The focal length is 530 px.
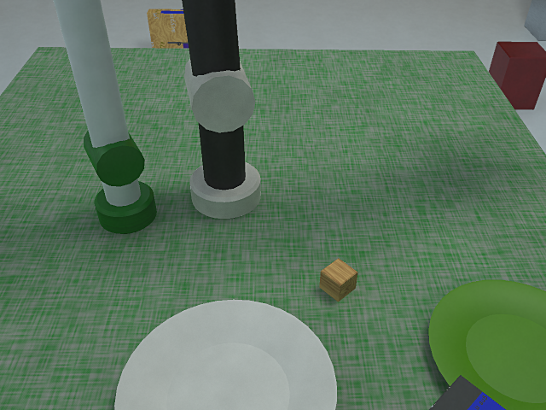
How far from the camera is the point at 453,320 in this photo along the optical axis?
1.747 feet

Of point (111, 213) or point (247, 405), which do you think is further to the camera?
point (111, 213)

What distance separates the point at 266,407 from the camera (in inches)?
18.54

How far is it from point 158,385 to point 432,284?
1.012 feet

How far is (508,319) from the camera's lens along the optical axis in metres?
0.54

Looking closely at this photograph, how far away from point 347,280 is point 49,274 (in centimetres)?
32.9

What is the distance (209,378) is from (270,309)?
0.09 meters

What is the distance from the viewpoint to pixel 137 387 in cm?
47.6

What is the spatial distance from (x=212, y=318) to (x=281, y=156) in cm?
30.9

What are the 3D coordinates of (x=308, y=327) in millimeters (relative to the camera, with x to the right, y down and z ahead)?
(35, 120, 517)

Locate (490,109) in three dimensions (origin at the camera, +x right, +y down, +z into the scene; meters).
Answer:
(0.367, -0.160, 0.876)

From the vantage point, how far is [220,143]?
611 millimetres

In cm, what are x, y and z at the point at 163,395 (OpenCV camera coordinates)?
(-9.8, 17.1, 47.9)

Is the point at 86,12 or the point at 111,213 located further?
the point at 111,213

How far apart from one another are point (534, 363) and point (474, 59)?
0.70 meters

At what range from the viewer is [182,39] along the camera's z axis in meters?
2.67

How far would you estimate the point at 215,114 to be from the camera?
573mm

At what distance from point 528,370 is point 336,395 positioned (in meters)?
0.19

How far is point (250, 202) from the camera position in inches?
26.07

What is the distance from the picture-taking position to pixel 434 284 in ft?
1.91
